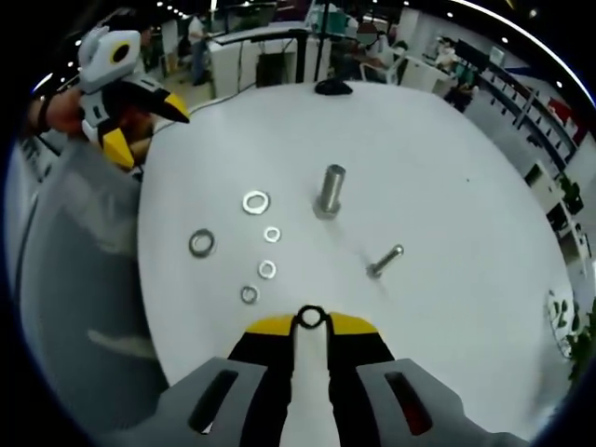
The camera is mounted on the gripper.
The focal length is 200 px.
width of the small washer @ (253, 209) in scene: 1.3 in
the small washer @ (253, 209) depth: 9.1 in
